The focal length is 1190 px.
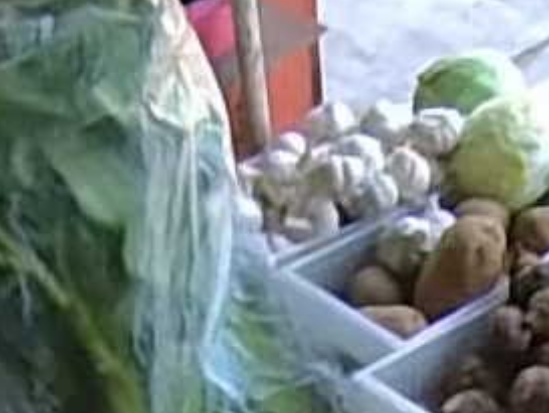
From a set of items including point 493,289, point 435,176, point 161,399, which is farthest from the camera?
point 435,176

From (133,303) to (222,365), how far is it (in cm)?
8.4

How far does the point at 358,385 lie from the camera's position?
80.4 centimetres

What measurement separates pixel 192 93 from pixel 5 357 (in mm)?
230

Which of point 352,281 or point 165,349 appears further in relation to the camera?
point 352,281

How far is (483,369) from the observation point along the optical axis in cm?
84.9

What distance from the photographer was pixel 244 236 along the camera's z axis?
92.3 centimetres

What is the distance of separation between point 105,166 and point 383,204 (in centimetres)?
24.1

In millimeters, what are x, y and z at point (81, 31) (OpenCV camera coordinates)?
(-129, -118, 854)

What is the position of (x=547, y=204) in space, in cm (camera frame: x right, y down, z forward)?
(23.4, -0.3, 100.8)

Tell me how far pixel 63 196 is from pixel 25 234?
1.44 inches

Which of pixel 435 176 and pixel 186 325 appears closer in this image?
pixel 186 325

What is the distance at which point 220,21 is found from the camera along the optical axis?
1055 millimetres

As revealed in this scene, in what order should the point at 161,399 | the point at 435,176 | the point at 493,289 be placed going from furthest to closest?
1. the point at 435,176
2. the point at 493,289
3. the point at 161,399

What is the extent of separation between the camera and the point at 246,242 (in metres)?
0.923

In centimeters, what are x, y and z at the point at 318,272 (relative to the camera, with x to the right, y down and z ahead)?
(3.4, 5.1, 93.1)

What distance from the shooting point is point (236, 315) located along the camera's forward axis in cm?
89.7

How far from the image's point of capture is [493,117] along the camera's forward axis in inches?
39.62

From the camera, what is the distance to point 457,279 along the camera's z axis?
90.5 centimetres

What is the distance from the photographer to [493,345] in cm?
84.9

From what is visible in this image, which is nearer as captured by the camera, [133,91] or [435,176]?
[133,91]

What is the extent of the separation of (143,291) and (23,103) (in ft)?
0.495

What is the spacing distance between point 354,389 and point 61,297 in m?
0.205
